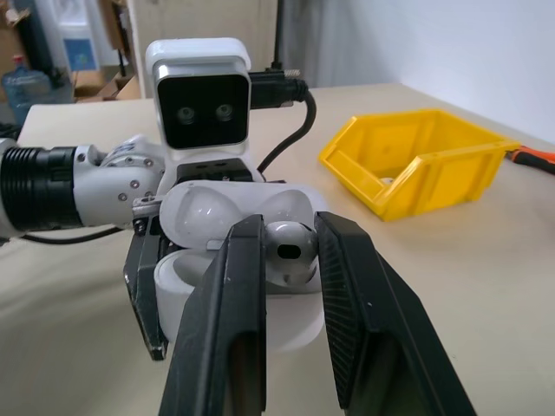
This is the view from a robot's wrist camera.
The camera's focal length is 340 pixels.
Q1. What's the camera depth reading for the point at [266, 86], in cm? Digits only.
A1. 17.5

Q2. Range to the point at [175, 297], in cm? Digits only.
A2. 9.8

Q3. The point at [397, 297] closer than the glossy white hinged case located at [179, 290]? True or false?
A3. true

